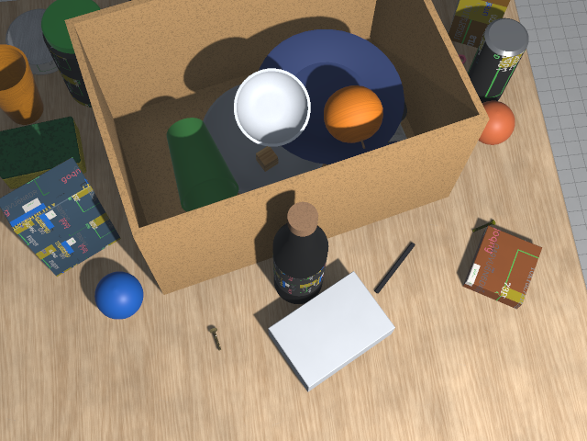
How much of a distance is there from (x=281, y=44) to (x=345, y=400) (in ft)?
1.39

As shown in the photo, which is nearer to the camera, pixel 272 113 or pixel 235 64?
pixel 272 113

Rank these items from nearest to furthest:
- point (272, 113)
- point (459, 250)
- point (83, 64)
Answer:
1. point (83, 64)
2. point (272, 113)
3. point (459, 250)

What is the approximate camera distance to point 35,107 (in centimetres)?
105.3

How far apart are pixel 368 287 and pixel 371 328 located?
0.07 m

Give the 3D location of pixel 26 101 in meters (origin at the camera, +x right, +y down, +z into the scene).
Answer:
(-0.333, -0.148, 1.023)

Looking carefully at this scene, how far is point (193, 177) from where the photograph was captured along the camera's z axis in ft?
3.08

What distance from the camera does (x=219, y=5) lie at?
36.96 inches

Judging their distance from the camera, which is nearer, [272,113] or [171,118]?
[272,113]

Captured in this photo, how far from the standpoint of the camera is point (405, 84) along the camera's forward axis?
1.05 m

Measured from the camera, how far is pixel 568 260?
3.370 ft

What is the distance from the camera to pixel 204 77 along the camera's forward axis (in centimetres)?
107.3

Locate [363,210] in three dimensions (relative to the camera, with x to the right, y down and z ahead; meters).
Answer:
(0.084, -0.011, 0.980)

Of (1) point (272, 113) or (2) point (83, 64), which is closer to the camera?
(2) point (83, 64)

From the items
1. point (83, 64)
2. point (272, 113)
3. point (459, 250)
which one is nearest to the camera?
point (83, 64)

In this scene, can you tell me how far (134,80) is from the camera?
3.344 ft

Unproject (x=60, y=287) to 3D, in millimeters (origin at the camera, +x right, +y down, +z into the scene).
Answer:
(-286, 81, 1006)

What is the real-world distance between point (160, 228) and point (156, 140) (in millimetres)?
296

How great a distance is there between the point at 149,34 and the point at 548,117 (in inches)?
53.29

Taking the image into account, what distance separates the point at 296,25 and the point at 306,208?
0.33m

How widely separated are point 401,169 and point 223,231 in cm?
20.4

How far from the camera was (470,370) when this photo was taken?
97.9 centimetres

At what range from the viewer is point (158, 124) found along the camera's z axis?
1.08 meters
